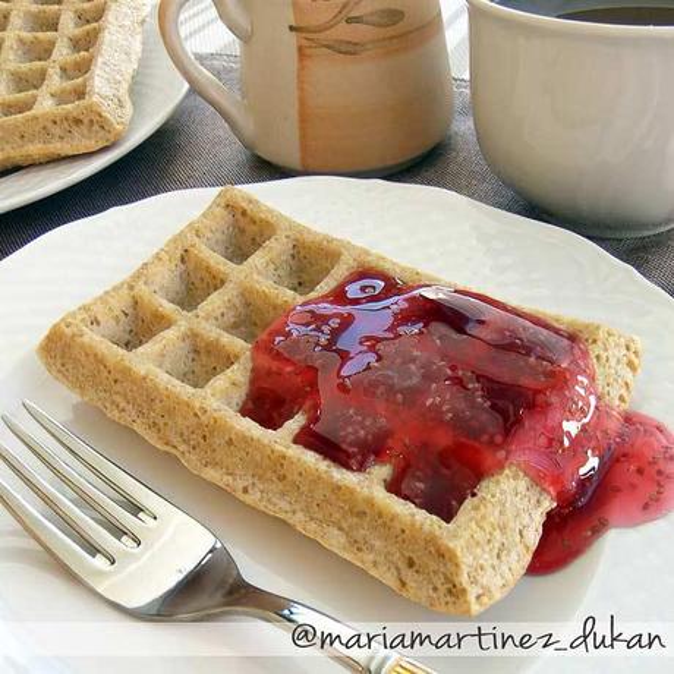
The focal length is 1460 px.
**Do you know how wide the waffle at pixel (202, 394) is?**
Approximately 3 inches

